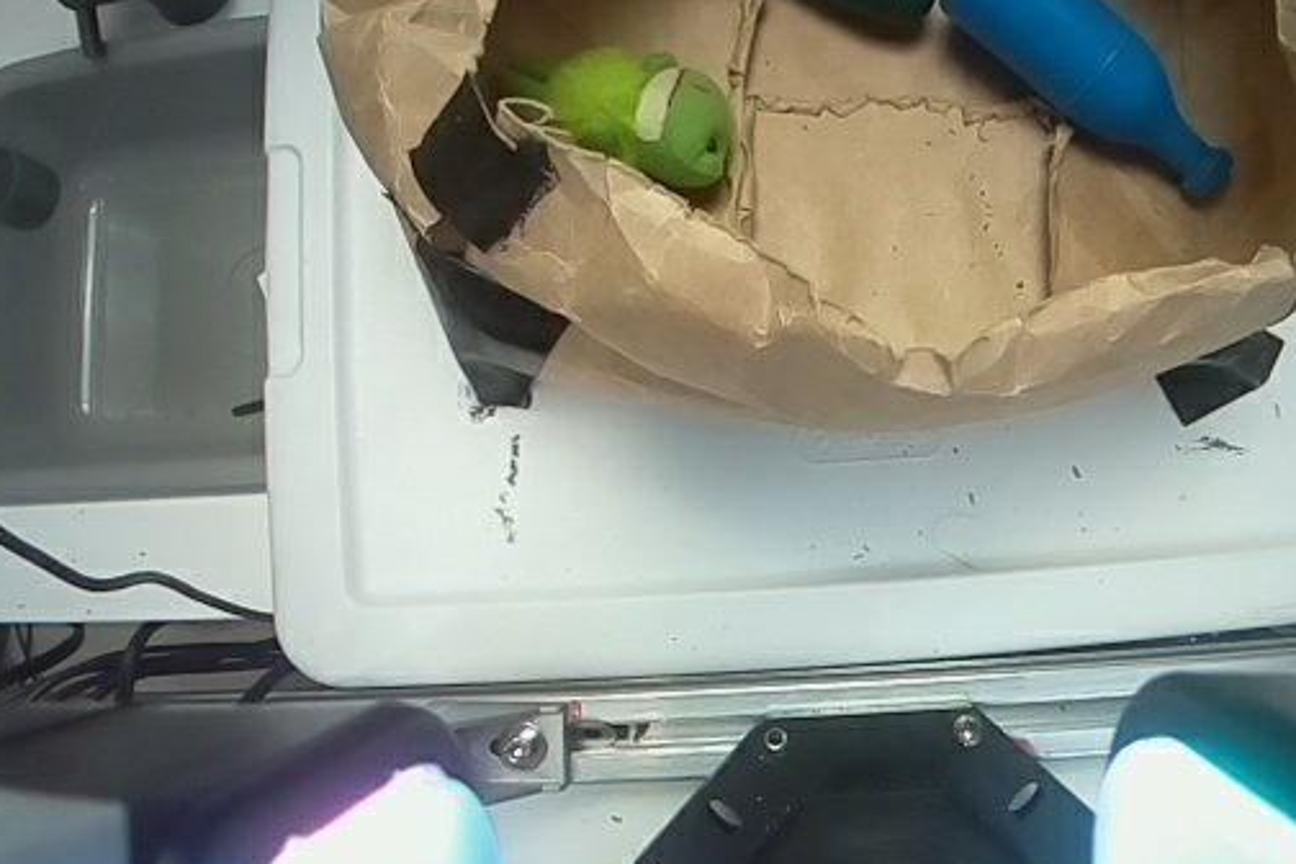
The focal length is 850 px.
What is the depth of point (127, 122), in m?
0.355
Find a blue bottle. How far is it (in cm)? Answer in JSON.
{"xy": [1017, 1], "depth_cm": 25.9}
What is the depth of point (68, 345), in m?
0.367
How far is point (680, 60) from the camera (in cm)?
29.4
